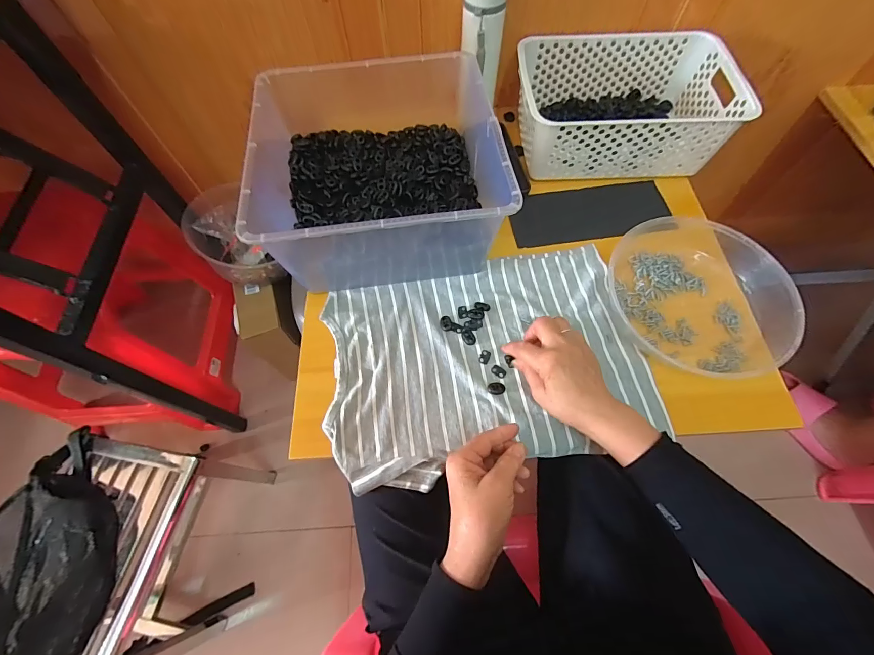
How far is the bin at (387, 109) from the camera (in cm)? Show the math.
Edges: (240, 186), (519, 186)
Actual span ≈ 39.3 cm
Span in pixels = 519 - 240 = 279 px
Focal length ≈ 370 px
Depth = focal length · actual span / span in pixels = 370 · 39.3 / 279 = 52.1 cm
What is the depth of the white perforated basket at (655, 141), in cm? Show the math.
Edges: (518, 109), (760, 102)
Actual span ≈ 38.0 cm
Span in pixels = √((760 - 518)² + (109 - 102)²) = 242 px
Depth = focal length · actual span / span in pixels = 370 · 38.0 / 242 = 58.1 cm
